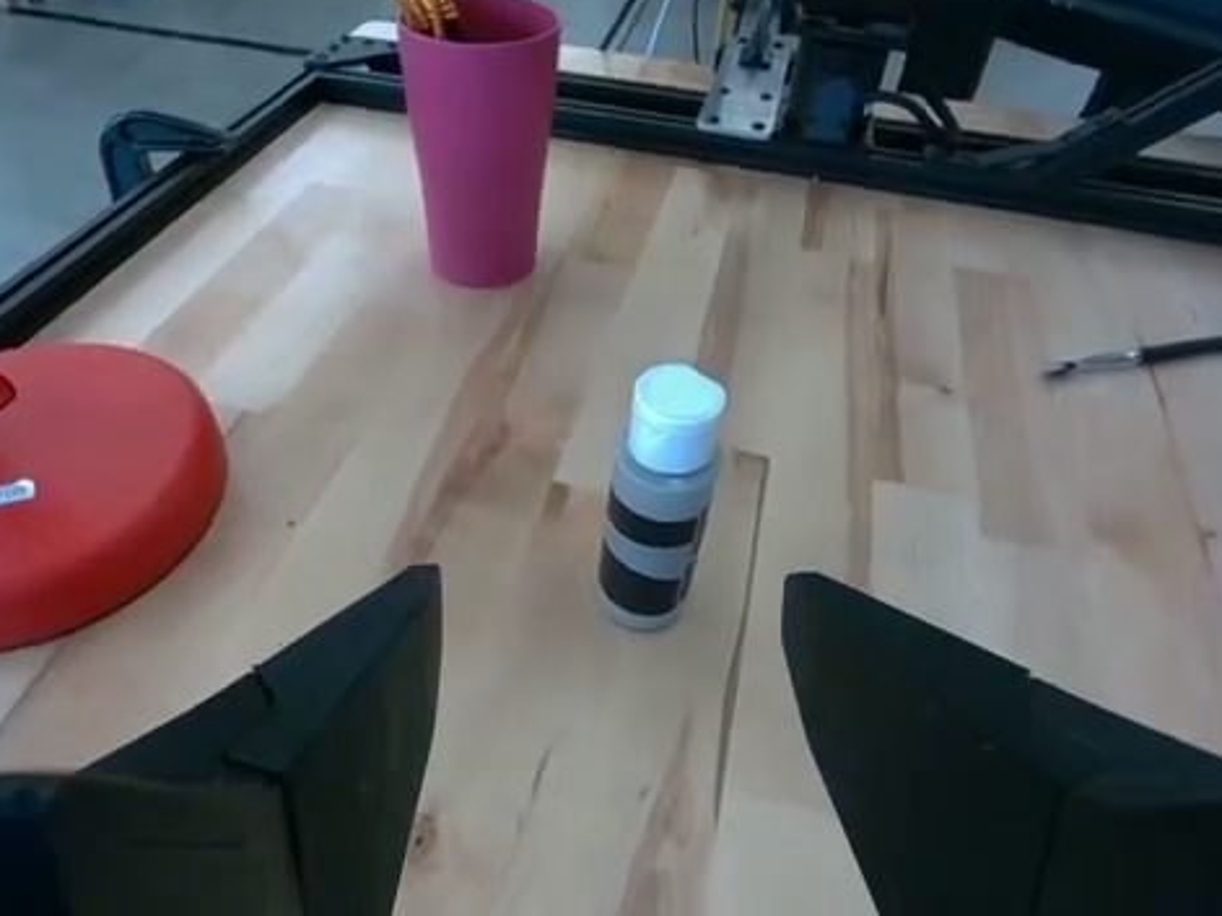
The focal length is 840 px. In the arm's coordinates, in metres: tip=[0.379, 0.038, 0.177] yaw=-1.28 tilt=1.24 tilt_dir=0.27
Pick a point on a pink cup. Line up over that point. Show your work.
Pink cup: pixel (478, 138)
Going straight down, the gripper lands: below the image
Error right in the image ≈ -0.038 m
Error up in the image ≈ 0.334 m
Image right, in the arm's axes = (cos(yaw), sin(yaw)) = (cos(-1.28), sin(-1.28)) = (0.287, -0.958)
Image up, in the arm's axes = (-sin(yaw), cos(yaw)) = (0.958, 0.287)
Move = error right · image right + error up · image up = -0.038 · (0.287, -0.958) + 0.334 · (0.958, 0.287) = (0.309, 0.132) m
Target = tip + move = (0.379, 0.038) + (0.309, 0.132) = (0.688, 0.170) m
Length of the move = √(0.309² + 0.132²) = 0.336 m
Lined up to begin with (within 0.02 m)? 0.336 ≥ 0.02, so no
